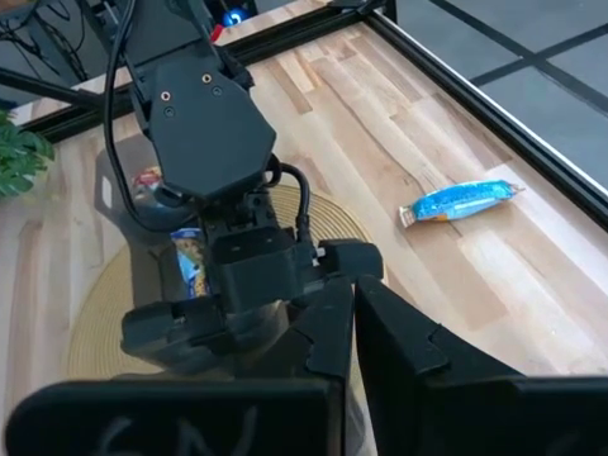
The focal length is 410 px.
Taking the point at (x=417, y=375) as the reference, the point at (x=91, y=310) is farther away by forty-four centimetres.
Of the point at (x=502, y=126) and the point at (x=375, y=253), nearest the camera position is the point at (x=375, y=253).
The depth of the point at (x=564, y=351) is thirty-six centimetres.
